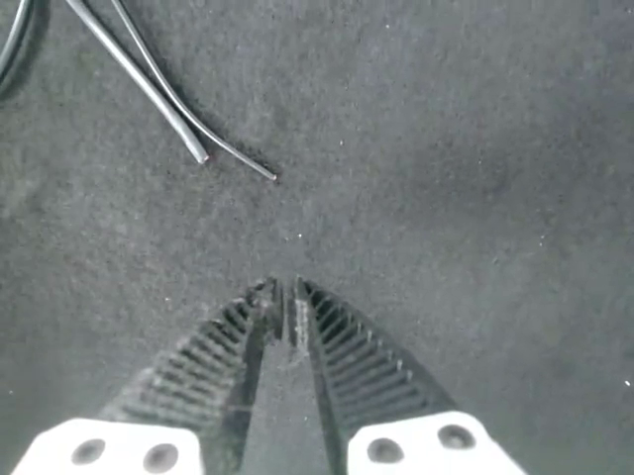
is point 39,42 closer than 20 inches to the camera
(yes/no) Yes.
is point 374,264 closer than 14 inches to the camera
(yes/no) Yes.
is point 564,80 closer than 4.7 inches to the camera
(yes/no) No.
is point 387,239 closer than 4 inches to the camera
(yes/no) No.
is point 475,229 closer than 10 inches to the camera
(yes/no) Yes.
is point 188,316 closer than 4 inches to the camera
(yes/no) No.
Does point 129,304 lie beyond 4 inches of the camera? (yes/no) Yes.
